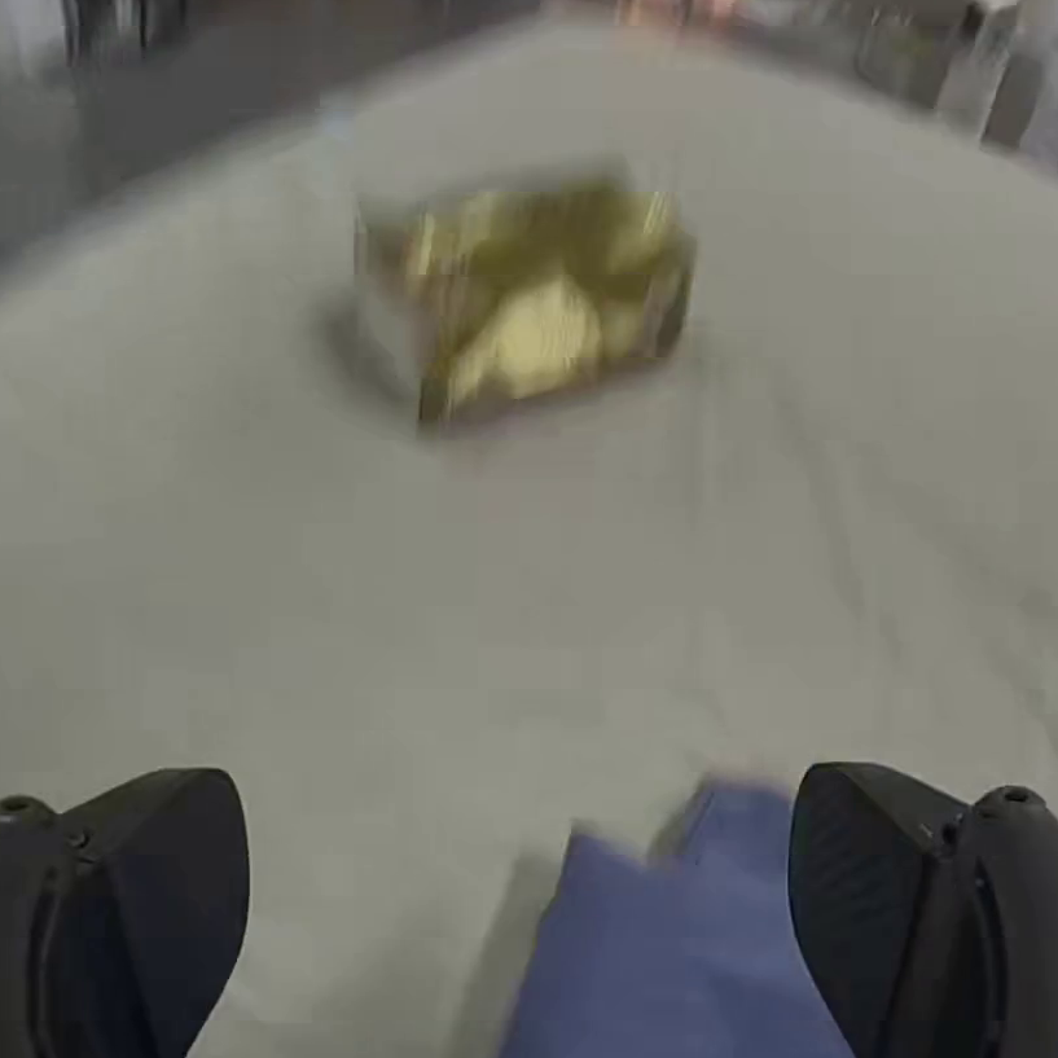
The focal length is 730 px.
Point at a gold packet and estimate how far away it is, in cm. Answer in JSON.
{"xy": [506, 292], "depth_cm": 33.9}
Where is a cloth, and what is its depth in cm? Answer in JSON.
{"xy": [688, 1044], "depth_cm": 16.6}
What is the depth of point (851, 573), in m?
0.299
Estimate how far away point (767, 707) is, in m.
0.255
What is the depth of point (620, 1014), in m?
0.172
